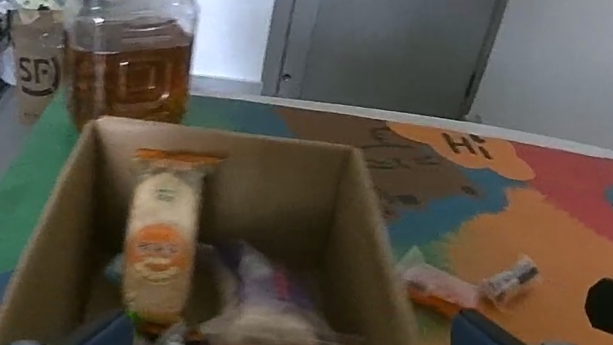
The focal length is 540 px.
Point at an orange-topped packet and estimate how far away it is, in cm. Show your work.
Position in the image: (168, 192)
Endpoints: (155, 321), (178, 152)
Apparent size = √((178 - 155)² + (321 - 152)²) = 171 px
Real size ≈ 9.2 cm
Depth = focal length × real size / apparent size = 540 × 9.2 / 171 = 29.1 cm
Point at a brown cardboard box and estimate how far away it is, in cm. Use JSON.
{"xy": [302, 202], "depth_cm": 32.9}
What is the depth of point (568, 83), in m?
1.544
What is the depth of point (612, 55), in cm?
132.7
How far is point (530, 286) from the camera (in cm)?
38.9
